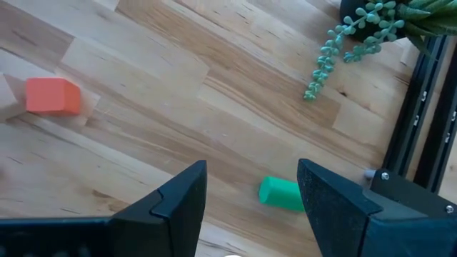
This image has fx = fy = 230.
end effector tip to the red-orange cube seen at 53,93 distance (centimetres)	20.2
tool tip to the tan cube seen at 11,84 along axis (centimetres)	10.6
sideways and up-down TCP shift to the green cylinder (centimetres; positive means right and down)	4.0, 10.0
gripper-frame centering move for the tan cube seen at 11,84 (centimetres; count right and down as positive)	-20.6, -2.1
